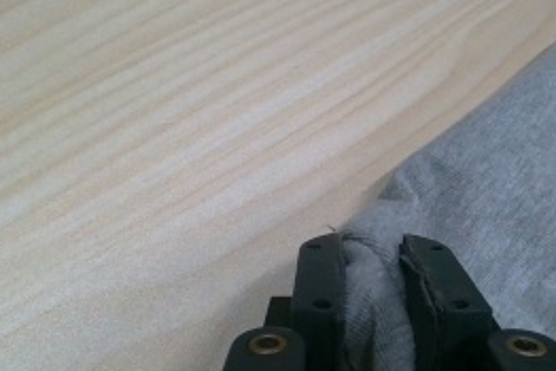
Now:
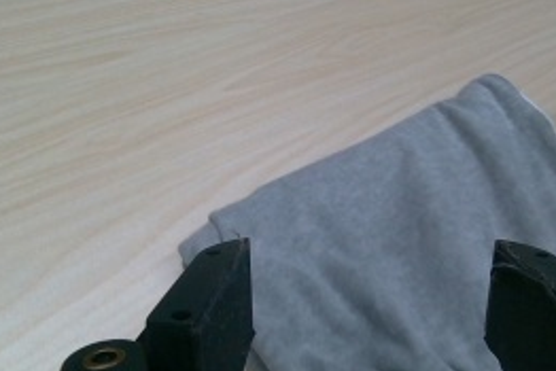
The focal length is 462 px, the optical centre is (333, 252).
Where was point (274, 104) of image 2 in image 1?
out of view
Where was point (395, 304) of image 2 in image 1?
moved
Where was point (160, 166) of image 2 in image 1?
out of view
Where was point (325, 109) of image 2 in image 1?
out of view
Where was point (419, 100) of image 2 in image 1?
out of view
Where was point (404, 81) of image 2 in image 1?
out of view
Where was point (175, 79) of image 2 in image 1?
out of view
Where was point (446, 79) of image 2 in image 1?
out of view
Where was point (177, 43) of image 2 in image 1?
out of view
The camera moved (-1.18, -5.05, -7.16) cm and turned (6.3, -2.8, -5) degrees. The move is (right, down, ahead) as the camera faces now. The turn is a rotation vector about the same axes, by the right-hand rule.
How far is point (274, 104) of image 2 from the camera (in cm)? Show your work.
Same point in image 1: out of view, so can't triangulate
Depth: about 27.9 cm
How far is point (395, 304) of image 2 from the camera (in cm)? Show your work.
Same point in image 1: it moved, so can't triangulate
Depth: about 19.6 cm
